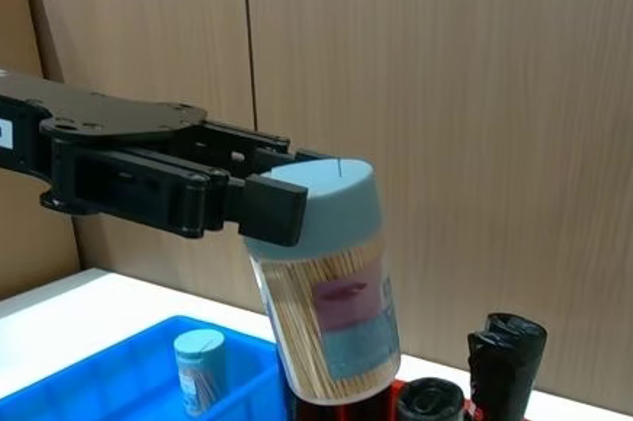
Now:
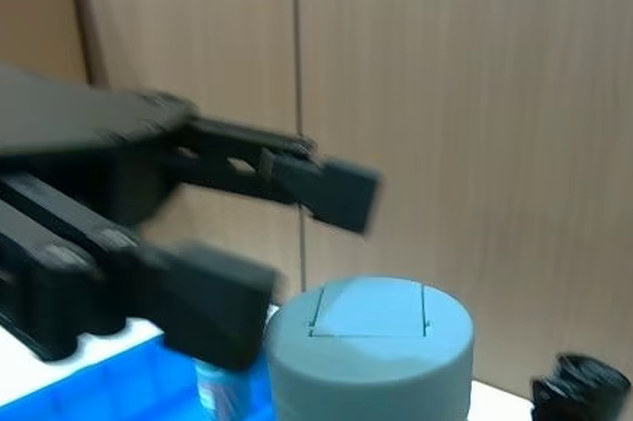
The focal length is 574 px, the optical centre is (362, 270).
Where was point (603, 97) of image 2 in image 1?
[518, 105]
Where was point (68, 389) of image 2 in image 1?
[62, 383]
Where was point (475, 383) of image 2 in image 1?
[428, 363]
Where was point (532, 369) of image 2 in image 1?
hidden
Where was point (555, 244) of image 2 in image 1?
[488, 232]
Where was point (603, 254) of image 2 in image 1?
[527, 238]
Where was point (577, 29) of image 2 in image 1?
[493, 49]
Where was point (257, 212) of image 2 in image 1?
hidden
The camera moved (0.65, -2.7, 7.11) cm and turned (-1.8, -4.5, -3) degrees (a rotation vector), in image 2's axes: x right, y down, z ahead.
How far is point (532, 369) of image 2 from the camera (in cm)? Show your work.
Same point in image 1: hidden, so can't triangulate
Depth by eye ≈ 58.2 cm
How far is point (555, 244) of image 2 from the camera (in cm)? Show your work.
Same point in image 1: (488, 232)
Lens distortion: small
With the camera's turn undone = (488, 232) rotated by (1.8, 4.5, 3) degrees = (539, 221)
Shift in y = 221 − 244 = -23 px
Pixels from centre = 221 − 270 = -49 px
Depth = (focal length × move down − pixels from centre × move ahead) ÷ shift = (574 × (-2.7) − (-49) × 7.11) ÷ (-23) = (-1549.8 − (-348.39)) ÷ (-23) = -1201.41 ÷ (-23) = 52.2 cm
